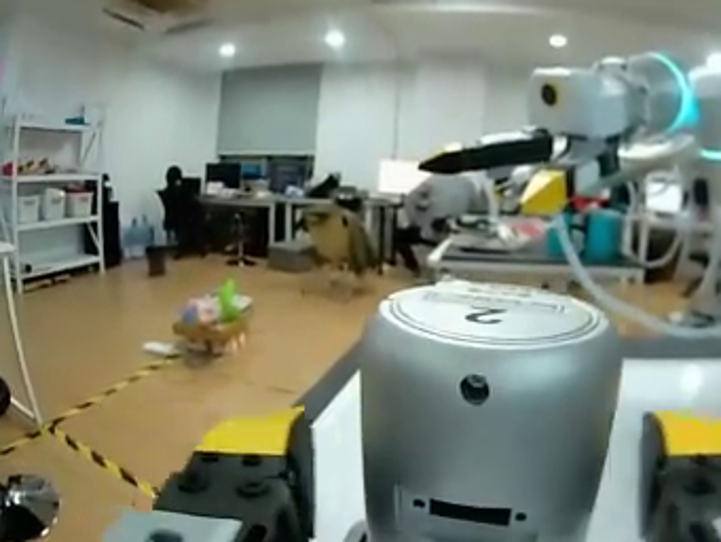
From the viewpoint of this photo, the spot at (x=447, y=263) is 141 centimetres away.
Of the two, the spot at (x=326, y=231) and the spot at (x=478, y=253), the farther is the spot at (x=326, y=231).
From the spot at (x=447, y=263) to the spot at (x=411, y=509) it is 136 centimetres.
